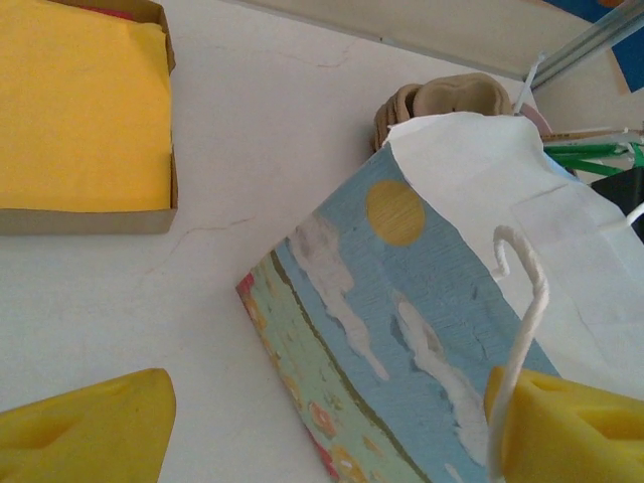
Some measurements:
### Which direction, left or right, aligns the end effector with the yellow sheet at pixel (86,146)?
I'm going with left.

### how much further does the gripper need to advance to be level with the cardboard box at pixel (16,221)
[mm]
Looks like 186 mm.

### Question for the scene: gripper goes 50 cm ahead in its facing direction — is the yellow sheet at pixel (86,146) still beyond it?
Nope

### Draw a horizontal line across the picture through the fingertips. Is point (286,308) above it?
Yep.

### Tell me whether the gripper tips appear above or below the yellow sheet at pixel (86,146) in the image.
In the image, the gripper tips are below the yellow sheet at pixel (86,146).

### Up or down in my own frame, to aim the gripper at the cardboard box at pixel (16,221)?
Shift down.

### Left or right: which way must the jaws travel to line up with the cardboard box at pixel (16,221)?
Confirmed: left.

